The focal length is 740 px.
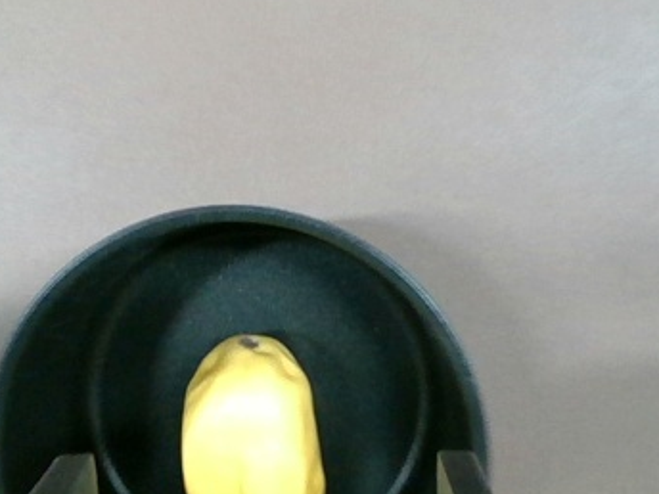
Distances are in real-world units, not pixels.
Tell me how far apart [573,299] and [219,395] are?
162 millimetres

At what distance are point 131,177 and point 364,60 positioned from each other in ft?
0.389

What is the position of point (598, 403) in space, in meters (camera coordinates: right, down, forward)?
(0.120, 0.069, 0.335)

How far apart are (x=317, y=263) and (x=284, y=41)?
0.333 ft

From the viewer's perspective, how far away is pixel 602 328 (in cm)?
33.4

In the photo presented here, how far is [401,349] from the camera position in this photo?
334mm

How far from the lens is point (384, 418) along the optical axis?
1.107 feet

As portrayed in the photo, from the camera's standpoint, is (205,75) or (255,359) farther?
(205,75)

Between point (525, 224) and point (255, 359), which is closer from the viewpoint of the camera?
point (255, 359)

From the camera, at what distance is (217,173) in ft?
1.098

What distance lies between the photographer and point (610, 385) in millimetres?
335

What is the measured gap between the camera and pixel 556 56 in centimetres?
32.8

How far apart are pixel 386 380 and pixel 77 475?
0.208 metres

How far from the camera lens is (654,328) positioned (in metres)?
0.333

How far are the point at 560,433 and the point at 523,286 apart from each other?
68mm

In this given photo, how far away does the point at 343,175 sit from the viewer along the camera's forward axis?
333 millimetres

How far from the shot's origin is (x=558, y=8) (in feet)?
1.073

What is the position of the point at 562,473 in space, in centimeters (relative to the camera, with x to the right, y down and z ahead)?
(10.4, 10.1, 33.7)

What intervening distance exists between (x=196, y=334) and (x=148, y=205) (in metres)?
0.062

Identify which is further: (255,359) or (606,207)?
(606,207)

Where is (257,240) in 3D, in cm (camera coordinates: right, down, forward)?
(-3.2, -0.3, 33.2)
